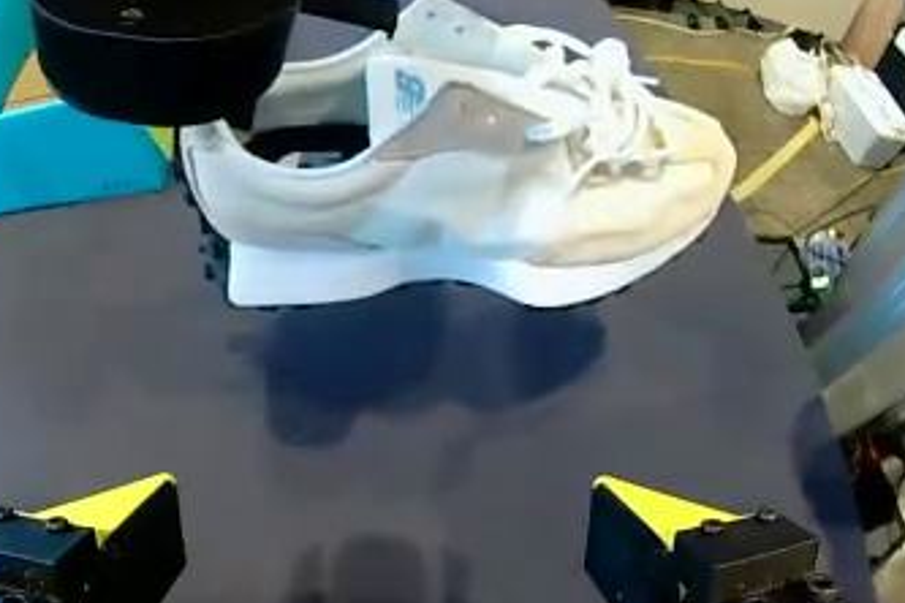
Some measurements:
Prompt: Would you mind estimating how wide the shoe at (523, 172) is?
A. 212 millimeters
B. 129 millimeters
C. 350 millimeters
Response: B

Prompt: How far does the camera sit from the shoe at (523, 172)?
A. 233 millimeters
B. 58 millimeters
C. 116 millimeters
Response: A

